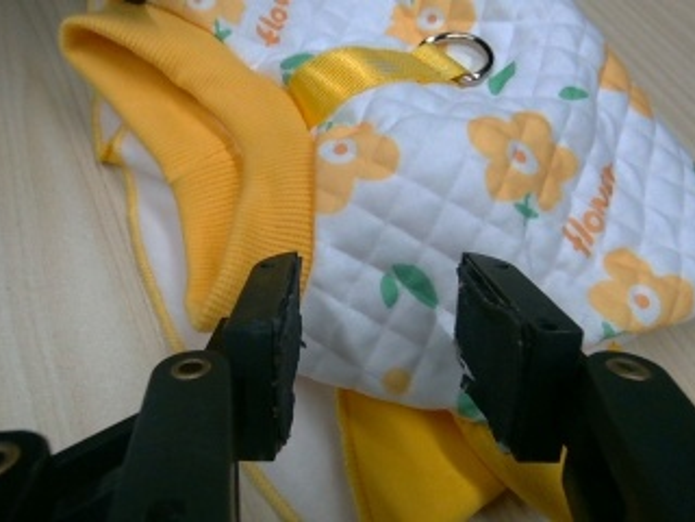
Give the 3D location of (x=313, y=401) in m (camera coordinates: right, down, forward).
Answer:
(-0.009, 0.038, 0.129)

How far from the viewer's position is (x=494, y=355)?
0.258ft

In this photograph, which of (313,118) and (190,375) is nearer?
(190,375)

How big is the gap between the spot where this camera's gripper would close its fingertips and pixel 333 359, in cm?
2.0

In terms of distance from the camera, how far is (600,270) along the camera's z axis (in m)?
0.117

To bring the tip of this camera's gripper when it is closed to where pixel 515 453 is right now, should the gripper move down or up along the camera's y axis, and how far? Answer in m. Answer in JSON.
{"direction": "down", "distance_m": 0.024}

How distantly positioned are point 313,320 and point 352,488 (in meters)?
0.044

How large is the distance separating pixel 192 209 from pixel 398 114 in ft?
0.203

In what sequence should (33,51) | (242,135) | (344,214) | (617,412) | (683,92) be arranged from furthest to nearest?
(683,92) → (33,51) → (242,135) → (344,214) → (617,412)

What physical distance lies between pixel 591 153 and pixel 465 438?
82mm

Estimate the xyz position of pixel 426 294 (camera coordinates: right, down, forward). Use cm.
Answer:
(1.9, 0.8, 11.1)

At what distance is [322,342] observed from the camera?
114mm

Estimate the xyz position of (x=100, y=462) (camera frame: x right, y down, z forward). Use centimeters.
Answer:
(-3.3, 2.7, 6.2)

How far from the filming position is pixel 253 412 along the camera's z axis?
70 millimetres

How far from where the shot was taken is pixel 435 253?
0.112 metres

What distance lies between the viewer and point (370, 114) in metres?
0.122

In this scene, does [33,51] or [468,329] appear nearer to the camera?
[468,329]

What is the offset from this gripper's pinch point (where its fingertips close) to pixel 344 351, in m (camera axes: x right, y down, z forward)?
(-0.007, 0.015, 0.000)

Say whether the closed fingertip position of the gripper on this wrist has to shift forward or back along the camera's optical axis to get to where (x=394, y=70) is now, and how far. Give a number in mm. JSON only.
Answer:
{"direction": "forward", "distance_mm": 22}

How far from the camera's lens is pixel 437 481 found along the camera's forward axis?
0.372 feet

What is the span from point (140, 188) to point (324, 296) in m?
0.081

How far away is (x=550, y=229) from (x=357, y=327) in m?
0.053

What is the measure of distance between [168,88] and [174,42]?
0.014 meters

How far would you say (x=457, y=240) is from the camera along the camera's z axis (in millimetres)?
112

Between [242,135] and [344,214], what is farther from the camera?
[242,135]

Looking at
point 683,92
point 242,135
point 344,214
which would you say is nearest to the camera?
point 344,214

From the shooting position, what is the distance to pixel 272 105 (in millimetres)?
135
